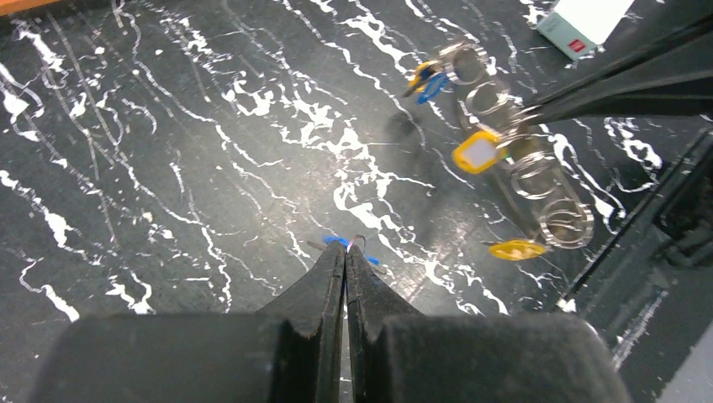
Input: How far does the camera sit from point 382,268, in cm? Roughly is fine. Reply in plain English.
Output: Point 382,268 lies at roughly 32 cm from the camera.
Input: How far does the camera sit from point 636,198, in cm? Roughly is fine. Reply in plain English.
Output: Point 636,198 lies at roughly 36 cm from the camera.
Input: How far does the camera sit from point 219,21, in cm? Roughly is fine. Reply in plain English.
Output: Point 219,21 lies at roughly 33 cm from the camera.
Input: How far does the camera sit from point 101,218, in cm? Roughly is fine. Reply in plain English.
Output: Point 101,218 lies at roughly 29 cm from the camera.
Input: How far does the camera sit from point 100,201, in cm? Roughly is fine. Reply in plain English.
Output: Point 100,201 lies at roughly 29 cm from the camera.
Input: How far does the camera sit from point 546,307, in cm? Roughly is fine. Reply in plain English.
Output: Point 546,307 lies at roughly 33 cm from the camera.
